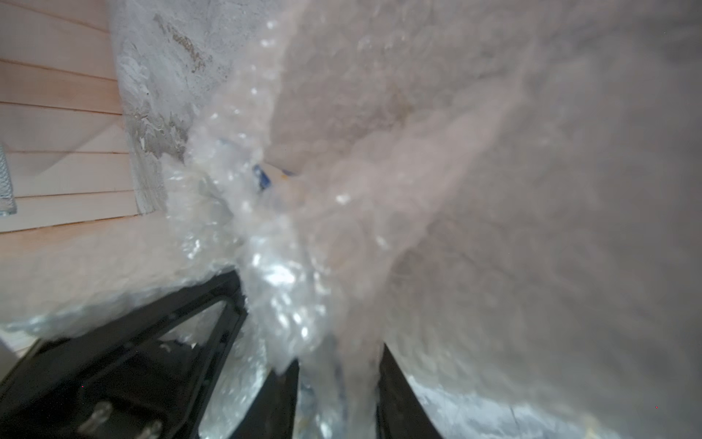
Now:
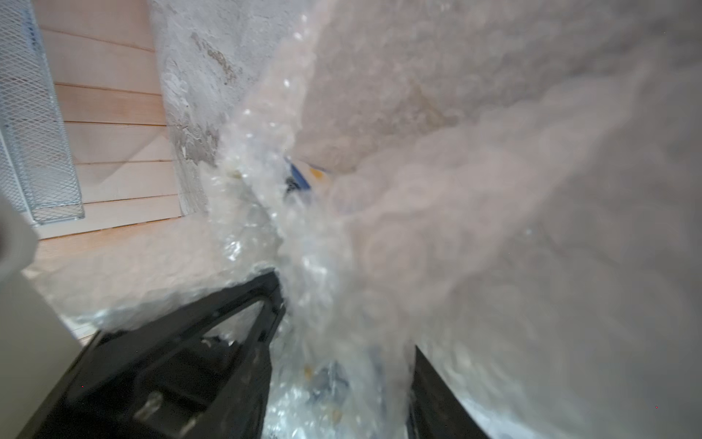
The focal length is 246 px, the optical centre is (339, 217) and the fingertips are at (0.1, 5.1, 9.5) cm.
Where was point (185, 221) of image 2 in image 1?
[142, 220]
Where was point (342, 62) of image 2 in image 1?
[317, 65]
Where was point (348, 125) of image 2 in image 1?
[324, 125]
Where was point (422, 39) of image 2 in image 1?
[398, 47]
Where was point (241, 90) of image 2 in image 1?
[210, 79]
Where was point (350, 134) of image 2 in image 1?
[326, 134]
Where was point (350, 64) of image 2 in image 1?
[326, 67]
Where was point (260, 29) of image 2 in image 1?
[233, 16]
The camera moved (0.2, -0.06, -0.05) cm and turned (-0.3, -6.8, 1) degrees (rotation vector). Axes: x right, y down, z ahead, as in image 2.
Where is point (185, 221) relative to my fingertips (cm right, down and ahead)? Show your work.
Same point in image 1: (142, 220)
Lens distortion: small
Without the rotation = (142, 220) rotated by (0.3, 6.8, -1) degrees = (186, 221)
Disparity in x = 186 - 185 = 1 px, too small to triangulate
Depth by eye ≈ 12.6 cm
Right of the camera = (x - centre x) · depth / focal length = (185 - 339) · 12.6 / 246 = -7.9 cm
Down from the camera = (y - centre y) · depth / focal length = (221 - 217) · 12.6 / 246 = 0.2 cm
Offset = (right, down, depth) - fingertips = (-7.9, 0.2, 12.6) - (0.1, 5.1, 9.5) = (-8.0, -4.9, 3.1) cm
Between the fingers? no
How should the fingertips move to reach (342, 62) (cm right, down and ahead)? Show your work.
Same point in image 1: (317, 65)
Lens distortion: small
Without the rotation = (317, 65) rotated by (0.3, 6.8, -1) degrees = (344, 64)
Disparity in x = 344 - 342 = 2 px, too small to triangulate
Depth by eye ≈ 12.7 cm
Right of the camera ≈ 0.1 cm
Down from the camera ≈ -7.5 cm
Offset = (right, down, depth) - fingertips = (0.1, -7.5, 12.7) - (0.1, 5.1, 9.5) = (0.0, -12.6, 3.2) cm
Between the fingers? no
